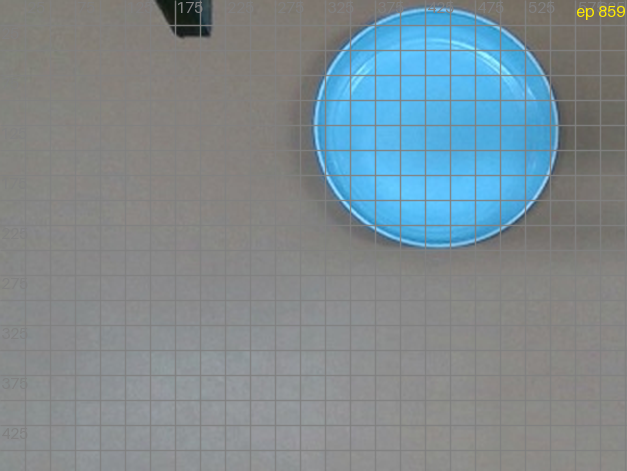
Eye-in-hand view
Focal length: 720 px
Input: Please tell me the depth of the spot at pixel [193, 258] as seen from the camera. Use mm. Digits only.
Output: 602
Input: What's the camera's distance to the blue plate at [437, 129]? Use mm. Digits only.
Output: 602
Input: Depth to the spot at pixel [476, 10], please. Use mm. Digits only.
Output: 621
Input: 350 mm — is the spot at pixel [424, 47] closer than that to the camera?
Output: no
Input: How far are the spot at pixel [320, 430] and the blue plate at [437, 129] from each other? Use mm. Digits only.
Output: 265
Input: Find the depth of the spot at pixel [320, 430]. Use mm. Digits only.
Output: 578
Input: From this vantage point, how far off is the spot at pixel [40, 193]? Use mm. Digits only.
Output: 615
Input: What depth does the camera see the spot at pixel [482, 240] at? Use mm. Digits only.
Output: 593
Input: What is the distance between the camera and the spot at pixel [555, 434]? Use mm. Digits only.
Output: 568
